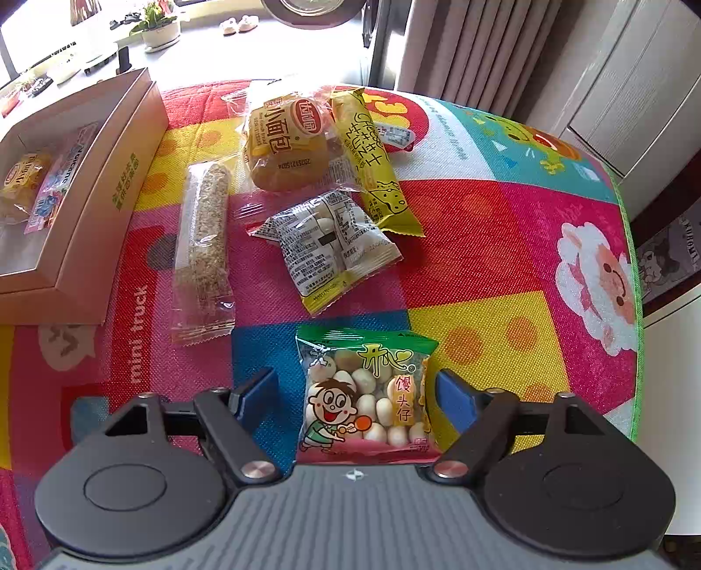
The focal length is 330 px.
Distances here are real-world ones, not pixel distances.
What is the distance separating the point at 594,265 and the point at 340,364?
22.8 centimetres

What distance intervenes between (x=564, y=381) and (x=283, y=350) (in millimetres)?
177

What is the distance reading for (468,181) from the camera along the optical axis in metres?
0.23

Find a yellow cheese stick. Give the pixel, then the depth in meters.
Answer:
(371, 161), 0.183 meters

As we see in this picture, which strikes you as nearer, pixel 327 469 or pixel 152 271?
pixel 327 469

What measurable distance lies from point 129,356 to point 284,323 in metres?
0.10

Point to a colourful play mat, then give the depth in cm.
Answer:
(504, 245), 21.3 cm

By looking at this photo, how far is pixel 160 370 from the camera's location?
150 millimetres

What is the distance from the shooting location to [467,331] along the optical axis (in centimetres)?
18.3

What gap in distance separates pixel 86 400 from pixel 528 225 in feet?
1.08

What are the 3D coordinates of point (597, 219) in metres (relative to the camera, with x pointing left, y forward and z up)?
(-0.229, 0.242, 0.078)

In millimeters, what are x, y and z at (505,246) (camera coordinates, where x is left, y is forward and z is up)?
(-105, 212, 39)

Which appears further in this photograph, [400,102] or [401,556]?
[400,102]

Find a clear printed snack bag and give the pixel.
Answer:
(329, 245)

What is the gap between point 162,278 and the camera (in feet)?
0.57

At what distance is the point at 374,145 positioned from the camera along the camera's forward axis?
184 mm

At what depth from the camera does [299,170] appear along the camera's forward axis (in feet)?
0.59

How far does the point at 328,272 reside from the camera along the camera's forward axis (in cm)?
16.1

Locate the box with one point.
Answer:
(109,175)

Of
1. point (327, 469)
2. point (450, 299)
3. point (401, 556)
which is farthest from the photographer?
point (450, 299)

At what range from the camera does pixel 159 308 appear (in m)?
0.17

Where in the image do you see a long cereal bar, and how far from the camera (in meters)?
(203, 251), 0.153 meters
